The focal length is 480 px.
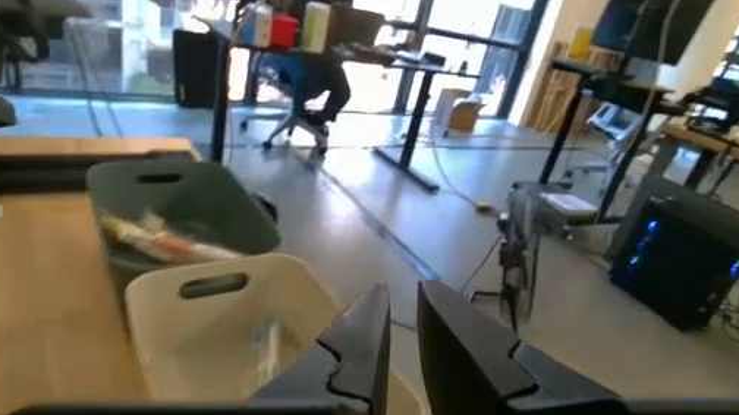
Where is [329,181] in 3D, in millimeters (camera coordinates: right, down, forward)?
(-252, -164, 2969)

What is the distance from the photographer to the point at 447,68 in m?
2.92

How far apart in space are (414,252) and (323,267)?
518mm

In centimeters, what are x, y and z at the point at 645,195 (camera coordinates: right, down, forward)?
(146.7, -6.1, 252.0)

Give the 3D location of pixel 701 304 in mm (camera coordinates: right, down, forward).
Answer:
(1571, 459, 2234)

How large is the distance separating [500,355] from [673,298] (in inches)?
108.24

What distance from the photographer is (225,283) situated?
37.9 cm

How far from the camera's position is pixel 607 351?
6.557ft

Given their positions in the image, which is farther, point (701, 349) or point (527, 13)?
point (527, 13)

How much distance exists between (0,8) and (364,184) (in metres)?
2.36

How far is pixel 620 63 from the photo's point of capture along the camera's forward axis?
9.031ft

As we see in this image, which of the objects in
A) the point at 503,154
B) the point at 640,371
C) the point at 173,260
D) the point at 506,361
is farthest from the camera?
the point at 503,154

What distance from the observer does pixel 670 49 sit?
2.62 m

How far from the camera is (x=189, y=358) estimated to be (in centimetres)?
36.7

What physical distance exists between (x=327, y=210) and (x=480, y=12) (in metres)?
3.07

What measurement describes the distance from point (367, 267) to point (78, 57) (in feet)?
8.37

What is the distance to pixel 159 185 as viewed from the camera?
0.52 metres

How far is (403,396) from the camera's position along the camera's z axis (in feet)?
0.98

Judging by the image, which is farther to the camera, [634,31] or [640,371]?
[634,31]

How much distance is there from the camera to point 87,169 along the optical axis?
59.7cm

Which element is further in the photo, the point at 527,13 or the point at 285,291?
the point at 527,13

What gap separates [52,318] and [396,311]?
63.38 inches

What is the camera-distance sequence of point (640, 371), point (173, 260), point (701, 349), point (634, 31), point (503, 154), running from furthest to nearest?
point (503, 154) → point (634, 31) → point (701, 349) → point (640, 371) → point (173, 260)
